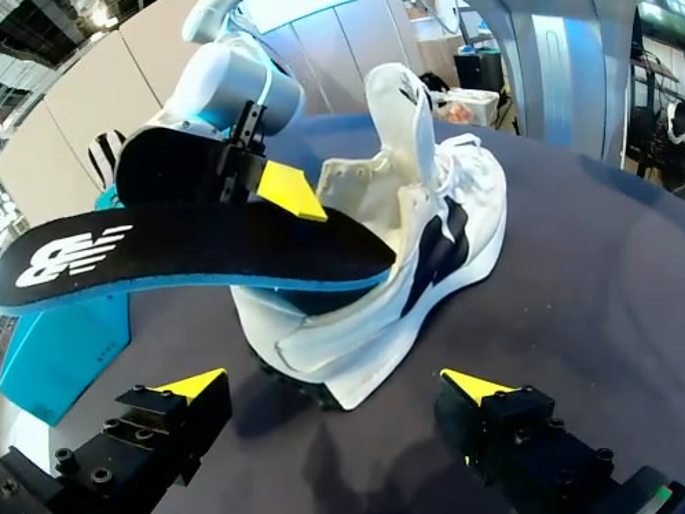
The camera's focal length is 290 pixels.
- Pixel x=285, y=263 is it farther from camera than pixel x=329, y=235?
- No.
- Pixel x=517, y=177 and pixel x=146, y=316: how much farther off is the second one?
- 6.4 cm.
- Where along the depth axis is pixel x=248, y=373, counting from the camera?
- 24.3 cm.
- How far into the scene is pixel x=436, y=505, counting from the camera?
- 12.3 cm.
